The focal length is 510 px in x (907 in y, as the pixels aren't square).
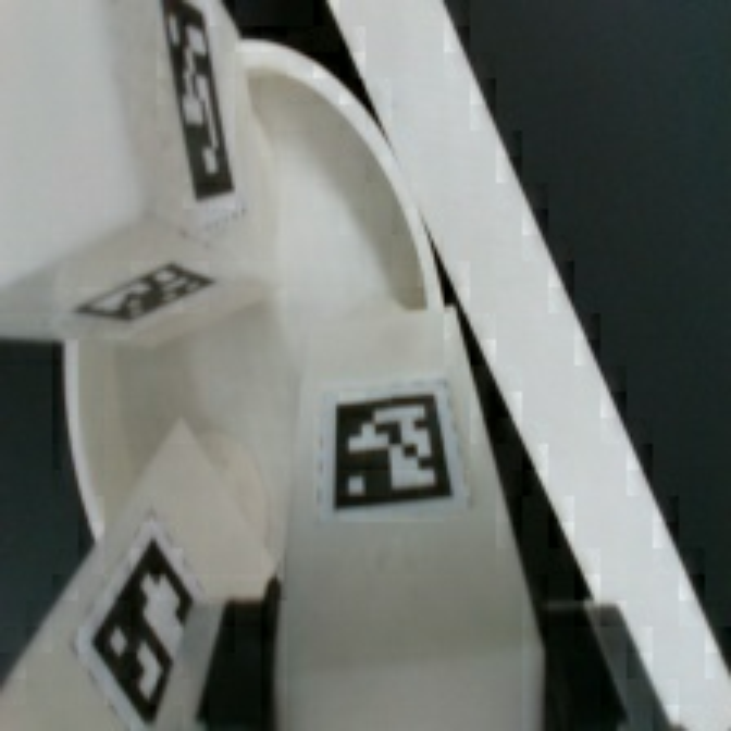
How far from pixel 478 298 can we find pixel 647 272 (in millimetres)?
61

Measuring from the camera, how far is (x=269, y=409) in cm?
16.6

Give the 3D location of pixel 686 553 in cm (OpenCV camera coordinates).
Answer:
(9.9, 3.4, 16.2)

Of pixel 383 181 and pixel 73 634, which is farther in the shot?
pixel 383 181

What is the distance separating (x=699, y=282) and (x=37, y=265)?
0.165 metres

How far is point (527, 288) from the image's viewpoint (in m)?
0.124

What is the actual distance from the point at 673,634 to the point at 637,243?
0.202 feet

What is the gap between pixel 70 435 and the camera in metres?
0.173

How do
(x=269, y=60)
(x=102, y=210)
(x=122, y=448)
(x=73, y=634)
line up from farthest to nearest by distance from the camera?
(x=122, y=448) → (x=269, y=60) → (x=73, y=634) → (x=102, y=210)

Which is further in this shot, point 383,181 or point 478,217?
point 383,181

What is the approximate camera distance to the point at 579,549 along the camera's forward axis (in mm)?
133

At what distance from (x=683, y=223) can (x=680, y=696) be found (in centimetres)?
7.4

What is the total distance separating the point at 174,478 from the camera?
0.147m

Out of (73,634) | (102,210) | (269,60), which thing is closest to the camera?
(102,210)

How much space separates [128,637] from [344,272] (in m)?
0.080

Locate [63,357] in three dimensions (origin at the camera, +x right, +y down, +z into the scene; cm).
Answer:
(-10.1, 0.0, 16.9)

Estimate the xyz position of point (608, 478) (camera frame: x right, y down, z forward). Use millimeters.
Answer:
(60, 17, 130)

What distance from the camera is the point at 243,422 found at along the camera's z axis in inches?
6.59

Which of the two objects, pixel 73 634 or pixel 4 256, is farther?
pixel 73 634

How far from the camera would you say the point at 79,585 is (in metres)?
0.124

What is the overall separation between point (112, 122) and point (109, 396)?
10.3 cm

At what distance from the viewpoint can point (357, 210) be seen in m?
0.152

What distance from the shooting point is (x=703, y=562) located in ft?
0.532
